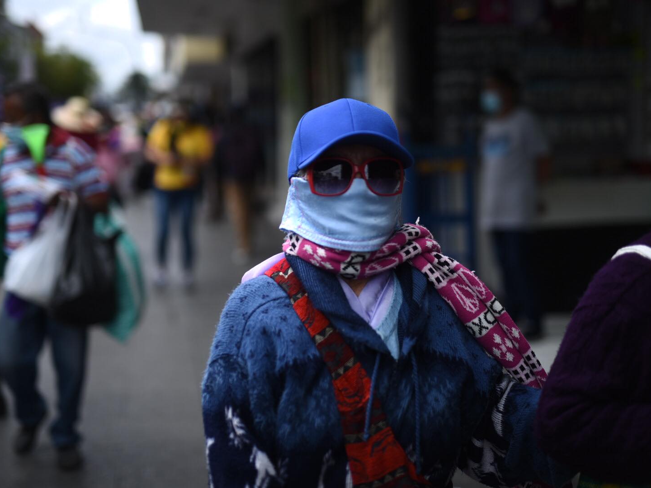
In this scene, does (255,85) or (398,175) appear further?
(255,85)

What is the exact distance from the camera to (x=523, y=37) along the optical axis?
836 centimetres

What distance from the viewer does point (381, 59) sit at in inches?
363

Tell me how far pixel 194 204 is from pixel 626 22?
4926 mm

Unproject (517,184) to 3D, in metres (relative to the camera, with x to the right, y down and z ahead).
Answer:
(1.45, -0.45, 6.50)

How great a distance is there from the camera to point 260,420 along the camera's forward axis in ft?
6.02

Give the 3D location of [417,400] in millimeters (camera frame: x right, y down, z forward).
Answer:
(198, 340, 1866)

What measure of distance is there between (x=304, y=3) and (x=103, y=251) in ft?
33.1

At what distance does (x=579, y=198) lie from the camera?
818 centimetres

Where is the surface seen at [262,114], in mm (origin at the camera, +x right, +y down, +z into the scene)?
(-1504, -3089, 20508)

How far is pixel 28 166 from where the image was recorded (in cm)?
457

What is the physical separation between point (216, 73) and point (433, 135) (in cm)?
2858

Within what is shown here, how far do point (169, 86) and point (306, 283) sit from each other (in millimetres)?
69747

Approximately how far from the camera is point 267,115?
21.2 meters

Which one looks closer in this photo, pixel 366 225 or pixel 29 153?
pixel 366 225

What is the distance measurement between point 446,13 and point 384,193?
6704 millimetres

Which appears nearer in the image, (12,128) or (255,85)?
(12,128)

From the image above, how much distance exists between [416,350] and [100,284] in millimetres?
2963

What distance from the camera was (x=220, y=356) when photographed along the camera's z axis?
6.21ft

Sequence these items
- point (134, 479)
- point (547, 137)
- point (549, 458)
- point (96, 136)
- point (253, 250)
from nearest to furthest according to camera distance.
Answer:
point (549, 458) < point (134, 479) < point (96, 136) < point (547, 137) < point (253, 250)

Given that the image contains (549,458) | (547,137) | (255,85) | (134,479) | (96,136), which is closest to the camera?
(549,458)

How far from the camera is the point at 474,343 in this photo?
2.02 m

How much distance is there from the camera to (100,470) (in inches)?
176
